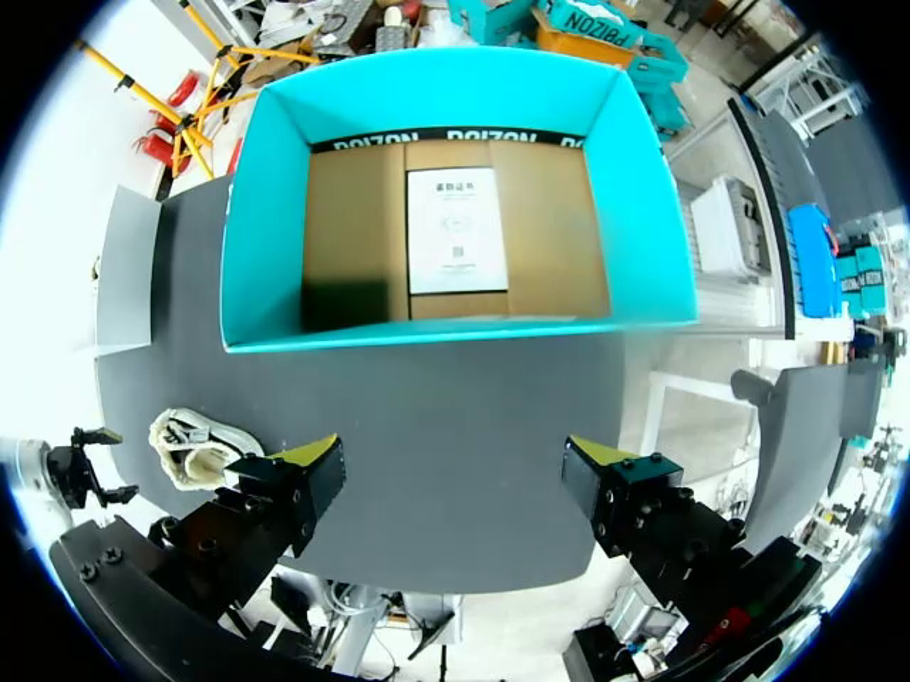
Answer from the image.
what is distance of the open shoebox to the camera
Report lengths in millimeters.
262 mm
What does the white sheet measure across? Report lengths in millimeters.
114 mm
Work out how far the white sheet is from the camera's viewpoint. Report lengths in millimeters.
345 mm
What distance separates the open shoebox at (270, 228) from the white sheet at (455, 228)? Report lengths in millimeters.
215 mm
